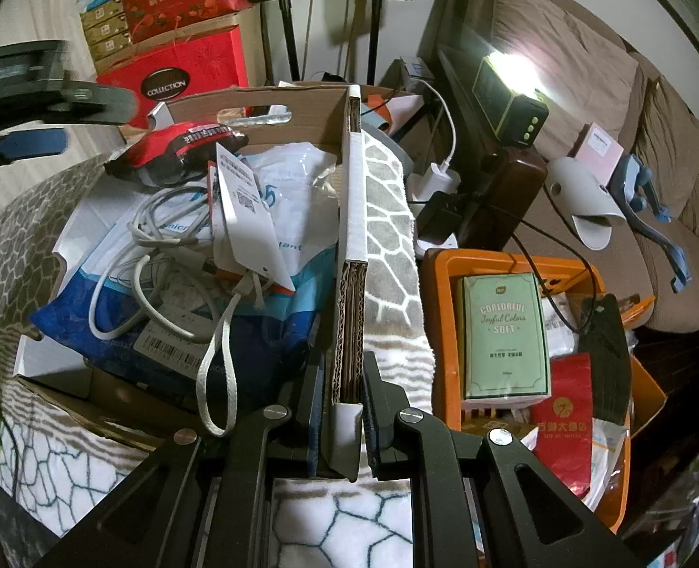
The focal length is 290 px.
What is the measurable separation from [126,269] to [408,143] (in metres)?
0.56

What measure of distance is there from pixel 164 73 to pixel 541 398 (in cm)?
76.9

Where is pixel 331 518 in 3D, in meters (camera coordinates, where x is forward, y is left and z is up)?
(0.114, 0.008, -0.119)

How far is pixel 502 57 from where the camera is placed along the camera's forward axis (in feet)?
0.99

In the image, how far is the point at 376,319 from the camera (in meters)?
0.17

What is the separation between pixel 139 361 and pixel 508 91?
1.455ft

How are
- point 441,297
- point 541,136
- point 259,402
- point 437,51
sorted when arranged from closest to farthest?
point 259,402
point 441,297
point 541,136
point 437,51

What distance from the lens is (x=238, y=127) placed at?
225 mm

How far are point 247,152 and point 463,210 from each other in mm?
306

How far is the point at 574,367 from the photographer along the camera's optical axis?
24.8 centimetres

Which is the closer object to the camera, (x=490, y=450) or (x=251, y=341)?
(x=490, y=450)

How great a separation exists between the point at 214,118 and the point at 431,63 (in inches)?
31.24

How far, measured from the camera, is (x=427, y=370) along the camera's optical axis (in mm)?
174

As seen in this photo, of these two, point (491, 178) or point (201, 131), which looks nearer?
point (201, 131)

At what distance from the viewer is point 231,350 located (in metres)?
0.12

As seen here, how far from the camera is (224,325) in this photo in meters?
0.11

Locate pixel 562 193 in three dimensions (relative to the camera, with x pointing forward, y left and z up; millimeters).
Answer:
(487, -459, 192)

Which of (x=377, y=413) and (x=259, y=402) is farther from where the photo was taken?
(x=259, y=402)

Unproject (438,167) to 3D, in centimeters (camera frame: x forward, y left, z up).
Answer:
(41.6, -13.9, 17.9)

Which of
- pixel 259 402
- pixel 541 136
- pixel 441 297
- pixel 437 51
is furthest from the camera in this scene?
pixel 437 51

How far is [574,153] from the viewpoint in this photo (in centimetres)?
55.3

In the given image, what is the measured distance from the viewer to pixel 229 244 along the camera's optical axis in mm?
136

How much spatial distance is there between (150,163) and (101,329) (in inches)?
4.20
